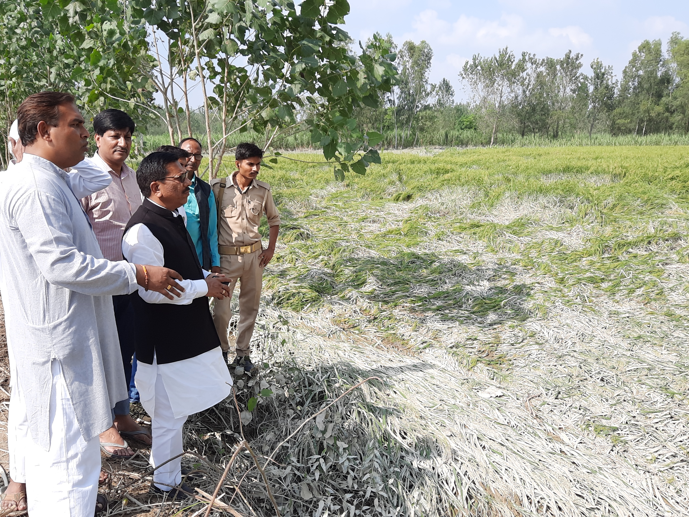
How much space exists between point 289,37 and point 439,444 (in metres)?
2.57

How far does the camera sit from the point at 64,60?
14.7 ft

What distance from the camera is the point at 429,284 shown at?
585cm

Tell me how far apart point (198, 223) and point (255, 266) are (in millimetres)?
561

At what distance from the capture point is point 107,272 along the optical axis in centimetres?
171

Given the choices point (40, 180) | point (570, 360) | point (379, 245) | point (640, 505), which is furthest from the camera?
point (379, 245)

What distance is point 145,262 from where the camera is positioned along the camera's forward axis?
206 centimetres

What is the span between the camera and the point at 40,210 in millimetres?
1641

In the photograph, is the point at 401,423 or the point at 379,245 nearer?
the point at 401,423

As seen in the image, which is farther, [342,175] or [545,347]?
[545,347]

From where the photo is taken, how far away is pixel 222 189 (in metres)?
3.60

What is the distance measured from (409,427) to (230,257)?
1.61 metres

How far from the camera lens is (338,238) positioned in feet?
25.0

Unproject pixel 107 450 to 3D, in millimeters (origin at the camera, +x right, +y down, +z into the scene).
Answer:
(-1172, 951, 2578)

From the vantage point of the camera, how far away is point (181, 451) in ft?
7.67

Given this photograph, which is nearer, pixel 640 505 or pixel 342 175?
pixel 640 505

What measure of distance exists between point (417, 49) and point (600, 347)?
4250cm

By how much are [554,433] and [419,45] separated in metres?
43.8

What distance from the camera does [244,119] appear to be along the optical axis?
13.3 feet

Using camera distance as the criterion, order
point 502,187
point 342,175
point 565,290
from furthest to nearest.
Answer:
point 502,187 → point 565,290 → point 342,175

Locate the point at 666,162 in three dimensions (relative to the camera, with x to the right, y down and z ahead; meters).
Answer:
(8.63, -2.58, 14.69)

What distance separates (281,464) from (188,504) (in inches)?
19.2

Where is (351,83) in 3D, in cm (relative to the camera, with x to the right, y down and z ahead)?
(4, -102, 312)
